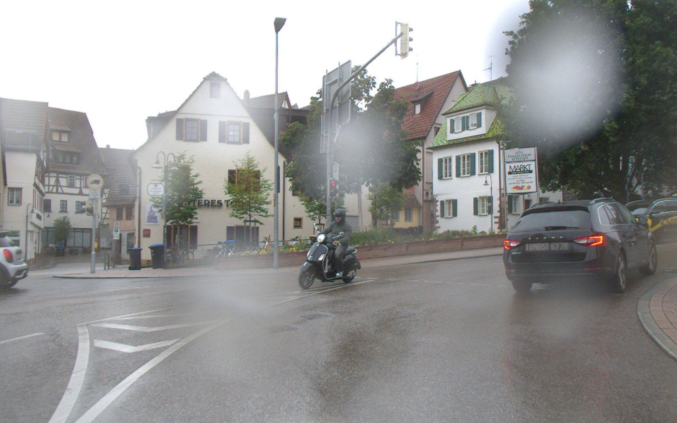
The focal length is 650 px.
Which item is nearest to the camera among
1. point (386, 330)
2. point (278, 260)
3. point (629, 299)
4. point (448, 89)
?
point (386, 330)

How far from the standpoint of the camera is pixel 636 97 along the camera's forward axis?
32.3 metres

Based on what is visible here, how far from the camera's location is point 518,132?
32.5 metres

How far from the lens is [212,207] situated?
1564 inches

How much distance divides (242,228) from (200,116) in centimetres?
815

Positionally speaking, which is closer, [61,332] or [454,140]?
[61,332]

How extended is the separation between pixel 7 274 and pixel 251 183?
22.3 metres

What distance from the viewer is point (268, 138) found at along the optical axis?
4069 centimetres

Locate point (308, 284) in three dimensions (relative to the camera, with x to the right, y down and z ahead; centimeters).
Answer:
(-66, 152, 1438)

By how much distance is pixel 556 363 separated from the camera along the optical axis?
973 cm

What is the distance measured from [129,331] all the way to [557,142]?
90.3ft

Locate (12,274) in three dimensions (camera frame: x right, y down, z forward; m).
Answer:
(-7.62, 1.41, 15.53)

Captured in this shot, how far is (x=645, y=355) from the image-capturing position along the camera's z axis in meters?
6.40

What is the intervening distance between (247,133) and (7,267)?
25.7 meters

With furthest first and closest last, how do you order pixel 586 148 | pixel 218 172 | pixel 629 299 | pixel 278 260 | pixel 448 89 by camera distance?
pixel 448 89, pixel 218 172, pixel 586 148, pixel 278 260, pixel 629 299

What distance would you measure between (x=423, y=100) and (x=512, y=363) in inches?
2234

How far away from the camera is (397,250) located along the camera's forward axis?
24.4 metres

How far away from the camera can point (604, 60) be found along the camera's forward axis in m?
30.7

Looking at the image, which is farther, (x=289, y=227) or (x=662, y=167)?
(x=289, y=227)

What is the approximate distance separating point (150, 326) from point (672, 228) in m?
18.8

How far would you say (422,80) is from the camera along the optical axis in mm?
68666

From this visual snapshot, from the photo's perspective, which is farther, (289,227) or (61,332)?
(289,227)

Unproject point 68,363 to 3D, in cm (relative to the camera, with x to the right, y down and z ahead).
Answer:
(-277, 149, 679)
